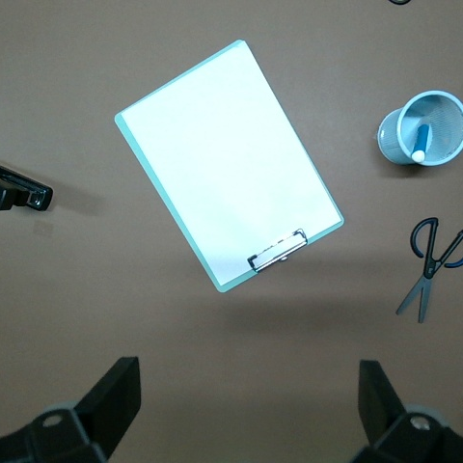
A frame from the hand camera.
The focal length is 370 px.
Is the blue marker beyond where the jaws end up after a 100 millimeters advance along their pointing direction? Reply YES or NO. YES
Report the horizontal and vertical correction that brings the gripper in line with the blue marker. right by 187 millimeters, up by 126 millimeters
